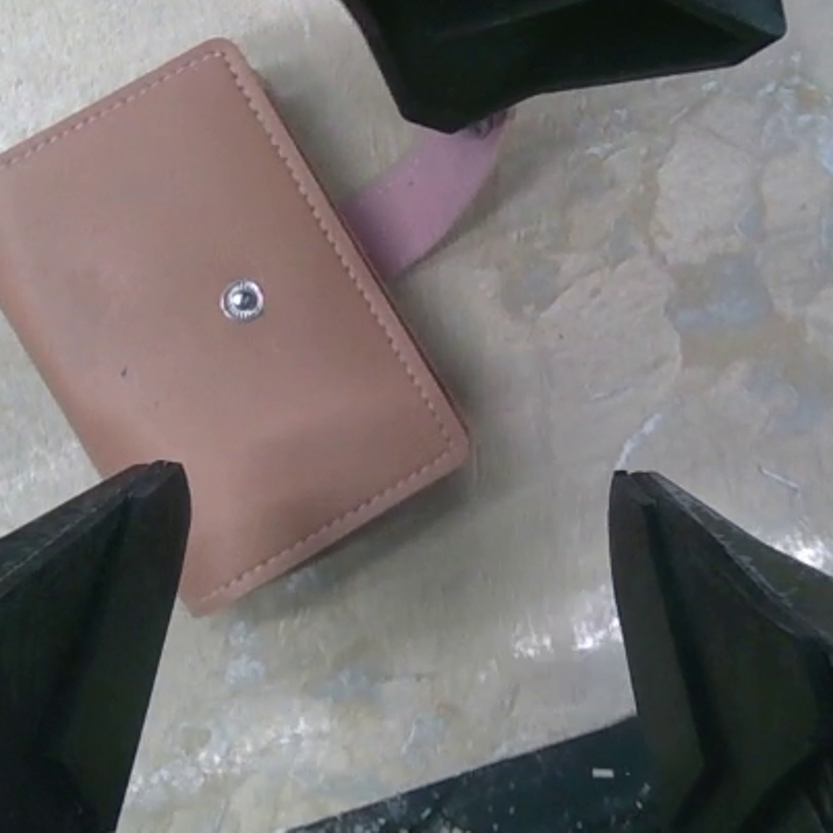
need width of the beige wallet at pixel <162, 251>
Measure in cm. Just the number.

7.0

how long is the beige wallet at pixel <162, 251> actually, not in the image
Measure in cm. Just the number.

10.3

